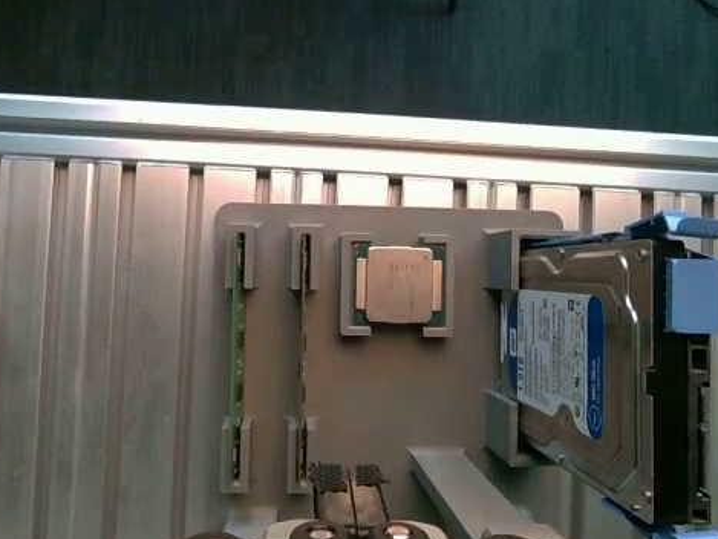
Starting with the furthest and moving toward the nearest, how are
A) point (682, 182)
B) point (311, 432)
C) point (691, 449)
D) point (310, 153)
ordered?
point (682, 182) → point (310, 153) → point (311, 432) → point (691, 449)

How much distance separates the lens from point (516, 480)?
36.6 centimetres

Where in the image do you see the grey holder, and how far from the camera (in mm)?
[504, 427], 333 mm

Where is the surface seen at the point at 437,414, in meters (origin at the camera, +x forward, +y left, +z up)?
(0.360, -0.045, -0.085)

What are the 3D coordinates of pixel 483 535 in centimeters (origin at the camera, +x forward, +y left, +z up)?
(23.1, -4.6, -9.9)

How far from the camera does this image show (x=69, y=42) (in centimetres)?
112.6

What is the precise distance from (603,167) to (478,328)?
13.0 centimetres

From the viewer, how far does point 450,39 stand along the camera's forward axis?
1.239 m

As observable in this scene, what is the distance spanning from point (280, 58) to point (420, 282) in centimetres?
96.1

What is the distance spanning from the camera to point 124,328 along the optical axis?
1.137 feet

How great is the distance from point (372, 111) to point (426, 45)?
180mm

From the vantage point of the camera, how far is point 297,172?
362mm

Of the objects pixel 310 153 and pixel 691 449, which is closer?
pixel 691 449

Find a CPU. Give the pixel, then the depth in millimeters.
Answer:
[397, 288], 344 millimeters

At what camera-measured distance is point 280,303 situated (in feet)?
1.147

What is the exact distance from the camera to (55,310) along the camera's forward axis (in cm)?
34.2

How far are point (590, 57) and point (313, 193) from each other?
44.45 inches

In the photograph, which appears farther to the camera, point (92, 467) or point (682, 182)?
point (682, 182)

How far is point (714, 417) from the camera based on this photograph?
0.391m

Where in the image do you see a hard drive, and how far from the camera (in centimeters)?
[597, 377], 25.2 centimeters
